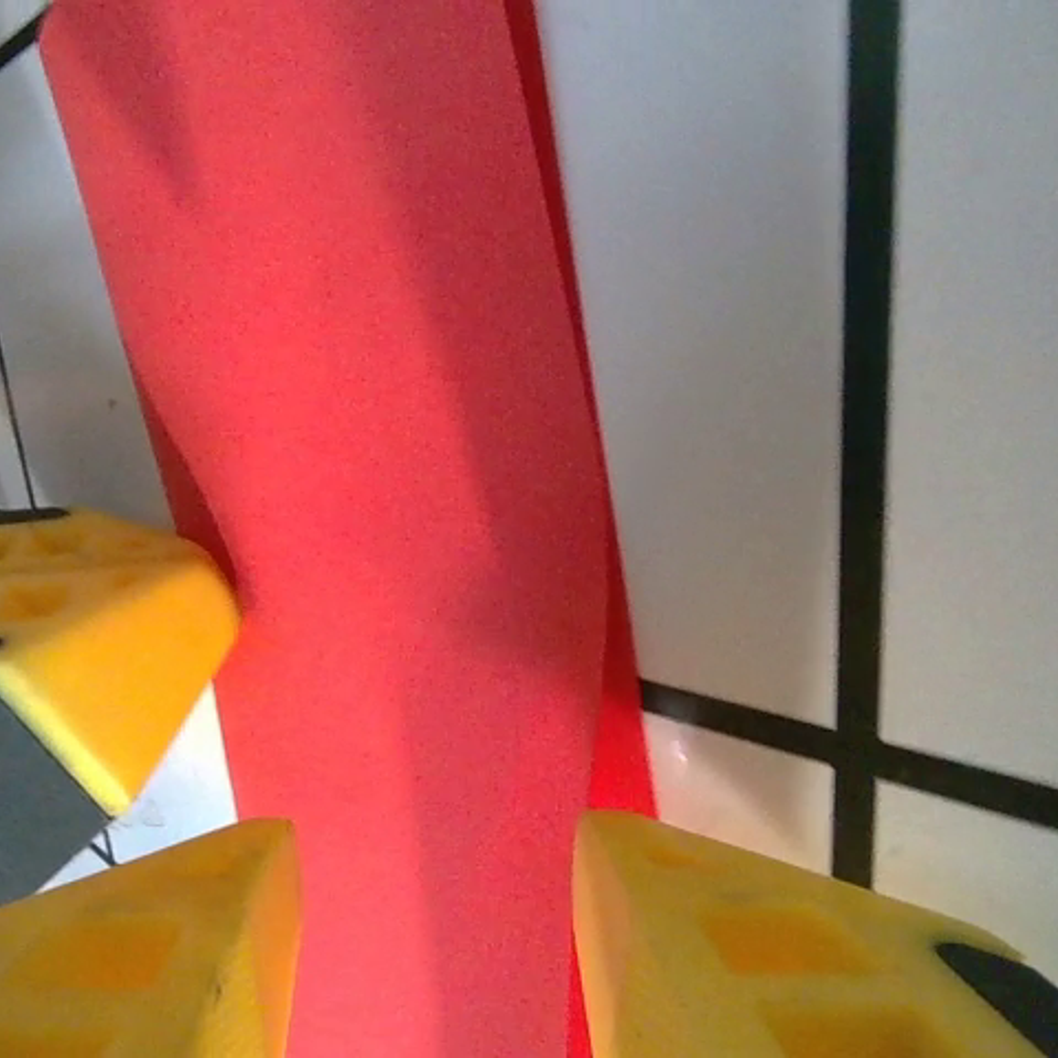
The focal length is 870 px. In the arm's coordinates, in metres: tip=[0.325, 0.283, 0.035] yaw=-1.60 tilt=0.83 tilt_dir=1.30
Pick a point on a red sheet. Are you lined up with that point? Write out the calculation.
Red sheet: at (314, 188)
Going straight down, the gripper lands at: (563, 779)
Error right in the picture ≈ -0.039 m
Error up in the picture ≈ 0.072 m
Picture right, in the arm's axes = (cos(yaw), sin(yaw)) = (cos(-1.60), sin(-1.60)) = (-0.029, -1.000)
Picture up, in the arm's axes = (-sin(yaw), cos(yaw)) = (1.000, -0.029)
Move = error right × picture right + error up × picture up = -0.039 × (-0.029, -1.000) + 0.072 × (1.000, -0.029) = (0.073, 0.037) m
Target = tip + move = (0.325, 0.283) + (0.073, 0.037) = (0.398, 0.320) m
Distance to move = √(0.073² + 0.037²) = 0.082 m
Lined up (within 0.02 m)? 0.082 ≥ 0.02, so no
